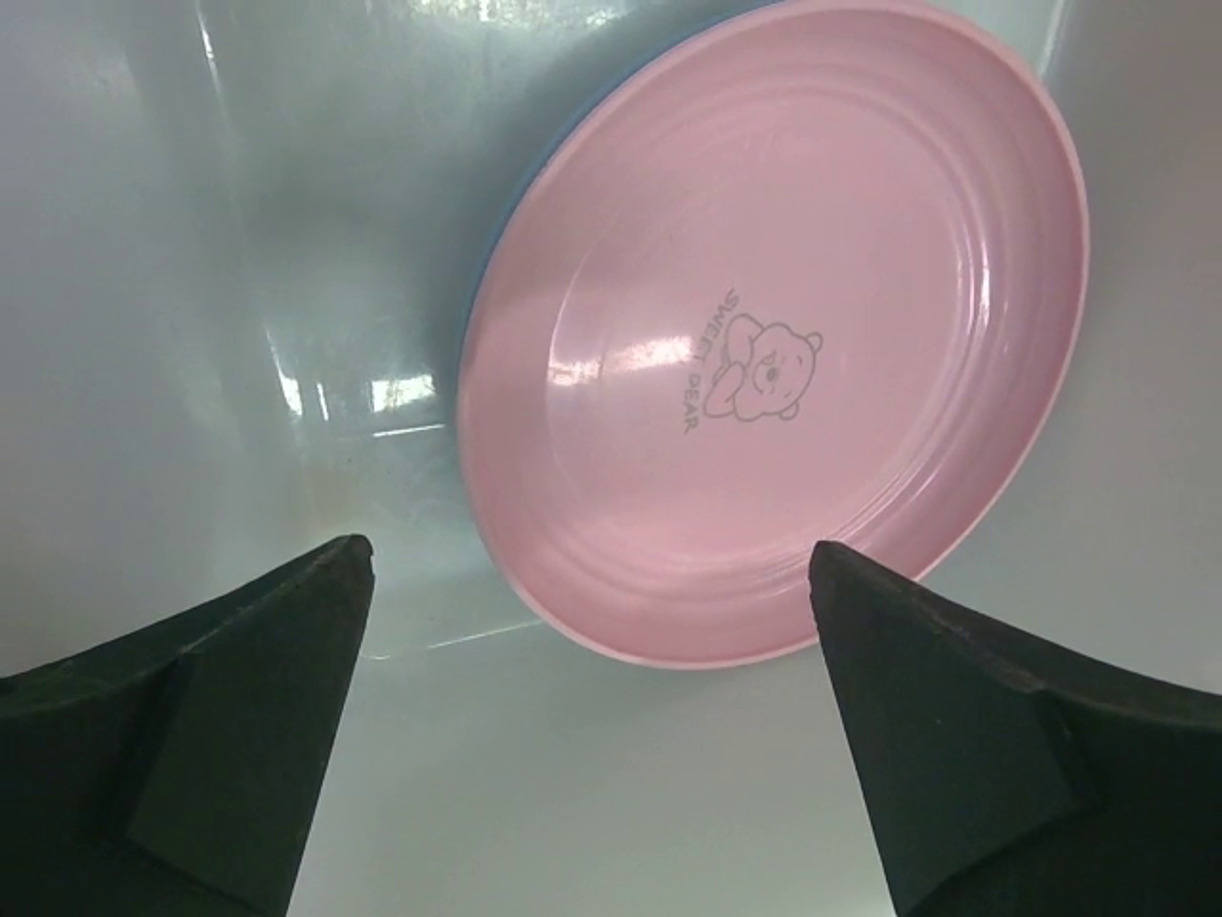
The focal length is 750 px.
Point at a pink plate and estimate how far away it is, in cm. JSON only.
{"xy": [778, 304], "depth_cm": 22.4}
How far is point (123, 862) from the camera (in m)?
0.074
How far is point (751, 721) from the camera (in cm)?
24.5
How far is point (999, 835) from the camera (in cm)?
8.1
